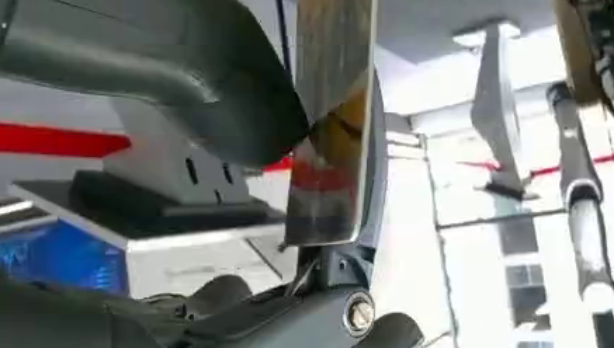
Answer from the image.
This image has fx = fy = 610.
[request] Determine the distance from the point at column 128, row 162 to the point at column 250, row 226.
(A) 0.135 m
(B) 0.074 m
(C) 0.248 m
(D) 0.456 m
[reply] C
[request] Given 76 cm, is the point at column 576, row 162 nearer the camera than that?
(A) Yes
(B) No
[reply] B
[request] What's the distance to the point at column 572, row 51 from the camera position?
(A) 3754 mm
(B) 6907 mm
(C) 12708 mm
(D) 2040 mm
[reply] D
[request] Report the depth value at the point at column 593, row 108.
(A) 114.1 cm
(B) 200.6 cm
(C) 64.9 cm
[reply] B
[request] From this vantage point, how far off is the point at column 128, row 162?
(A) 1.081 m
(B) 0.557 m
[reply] A
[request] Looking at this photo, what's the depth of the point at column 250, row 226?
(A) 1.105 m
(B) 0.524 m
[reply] A
